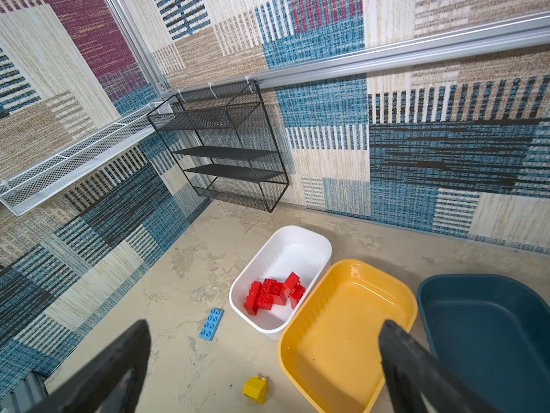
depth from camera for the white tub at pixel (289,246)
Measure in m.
approximately 0.639 meters
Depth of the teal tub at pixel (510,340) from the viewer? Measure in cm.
approximately 38.8 centimeters
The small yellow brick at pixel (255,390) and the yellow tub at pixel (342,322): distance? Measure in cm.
approximately 19.8 centimeters
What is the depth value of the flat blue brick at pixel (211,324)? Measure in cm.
approximately 53.9 centimeters
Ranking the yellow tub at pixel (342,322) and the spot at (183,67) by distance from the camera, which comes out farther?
the spot at (183,67)
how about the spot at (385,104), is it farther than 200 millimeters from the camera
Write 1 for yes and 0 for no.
1
